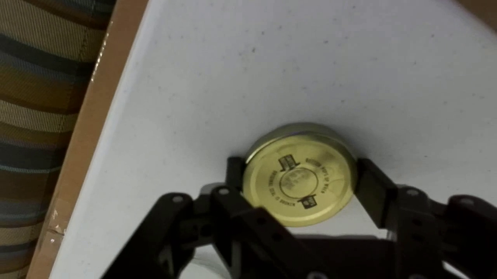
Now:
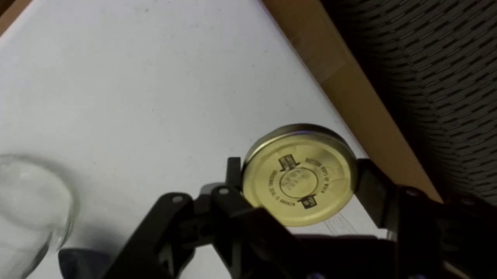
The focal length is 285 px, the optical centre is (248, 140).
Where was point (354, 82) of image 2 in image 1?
out of view
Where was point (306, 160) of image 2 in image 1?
moved
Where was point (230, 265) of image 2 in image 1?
on the gripper
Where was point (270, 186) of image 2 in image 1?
moved
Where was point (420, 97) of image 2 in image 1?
out of view
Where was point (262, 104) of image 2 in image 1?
[429, 114]
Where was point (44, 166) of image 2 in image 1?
hidden
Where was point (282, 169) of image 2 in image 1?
moved
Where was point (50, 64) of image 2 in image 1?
[159, 162]
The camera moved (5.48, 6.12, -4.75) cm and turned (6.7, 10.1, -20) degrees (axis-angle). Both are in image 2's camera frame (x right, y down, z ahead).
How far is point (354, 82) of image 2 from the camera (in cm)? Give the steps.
Match in image 1: out of view, so can't triangulate
Depth by eye: about 22.1 cm
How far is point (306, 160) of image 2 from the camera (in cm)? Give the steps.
Match in image 1: it moved, so can't triangulate
Depth by eye: about 15.5 cm
